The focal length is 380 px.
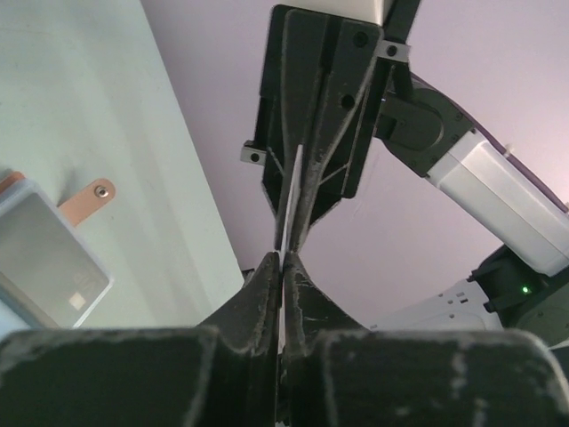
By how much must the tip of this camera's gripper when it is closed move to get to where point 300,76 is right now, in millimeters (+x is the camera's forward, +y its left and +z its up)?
(46, -10, 88)

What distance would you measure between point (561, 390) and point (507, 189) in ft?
1.13

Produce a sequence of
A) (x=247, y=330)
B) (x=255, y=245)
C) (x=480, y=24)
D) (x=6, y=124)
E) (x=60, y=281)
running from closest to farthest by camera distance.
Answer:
(x=247, y=330) → (x=60, y=281) → (x=6, y=124) → (x=480, y=24) → (x=255, y=245)

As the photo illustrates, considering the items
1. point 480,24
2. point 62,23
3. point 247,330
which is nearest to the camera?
point 247,330

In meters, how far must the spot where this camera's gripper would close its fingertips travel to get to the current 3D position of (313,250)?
0.62

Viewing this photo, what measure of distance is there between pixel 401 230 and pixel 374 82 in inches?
21.98

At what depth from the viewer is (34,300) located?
236 millimetres

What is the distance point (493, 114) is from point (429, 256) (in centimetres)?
28.6

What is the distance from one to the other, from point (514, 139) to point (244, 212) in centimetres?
51.2

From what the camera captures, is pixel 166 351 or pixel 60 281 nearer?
pixel 166 351

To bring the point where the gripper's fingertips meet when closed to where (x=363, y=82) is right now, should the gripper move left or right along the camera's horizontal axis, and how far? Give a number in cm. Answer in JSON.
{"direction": "right", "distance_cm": 4.1}

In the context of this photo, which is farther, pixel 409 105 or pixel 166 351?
pixel 409 105

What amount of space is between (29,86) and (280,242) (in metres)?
0.28

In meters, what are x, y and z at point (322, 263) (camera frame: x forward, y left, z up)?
(0.775, -0.077, -0.102)

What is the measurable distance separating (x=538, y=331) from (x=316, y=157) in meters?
0.34

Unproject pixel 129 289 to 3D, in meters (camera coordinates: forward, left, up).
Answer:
(0.363, 0.147, -0.072)

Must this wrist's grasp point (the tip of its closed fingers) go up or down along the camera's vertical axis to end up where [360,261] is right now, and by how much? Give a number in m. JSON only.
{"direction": "down", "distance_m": 0.078}

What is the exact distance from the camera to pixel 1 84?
280mm

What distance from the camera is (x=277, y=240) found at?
171 mm

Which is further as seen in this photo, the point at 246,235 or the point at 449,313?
the point at 246,235

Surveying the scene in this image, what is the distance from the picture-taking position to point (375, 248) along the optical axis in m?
0.76

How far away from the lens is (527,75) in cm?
64.4

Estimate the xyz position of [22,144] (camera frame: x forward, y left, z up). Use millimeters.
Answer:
(285, 197, 52)

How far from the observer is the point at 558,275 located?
0.36m

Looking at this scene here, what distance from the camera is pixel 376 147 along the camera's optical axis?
70.3 centimetres

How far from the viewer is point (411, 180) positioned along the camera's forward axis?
0.71m

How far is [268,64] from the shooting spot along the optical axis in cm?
21.6
